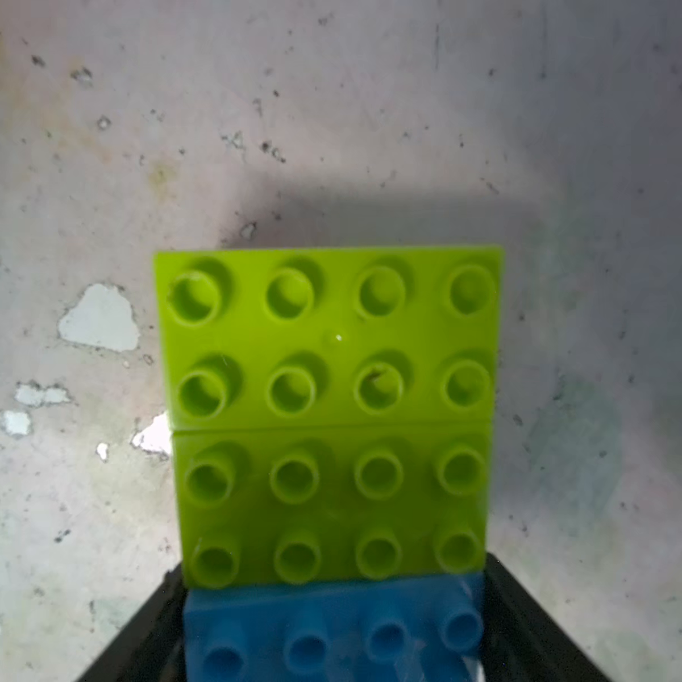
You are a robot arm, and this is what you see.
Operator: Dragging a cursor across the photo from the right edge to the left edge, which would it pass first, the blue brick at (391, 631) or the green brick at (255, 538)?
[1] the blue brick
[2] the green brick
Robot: 1
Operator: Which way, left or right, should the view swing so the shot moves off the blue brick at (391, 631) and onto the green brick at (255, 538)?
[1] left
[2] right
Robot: 1
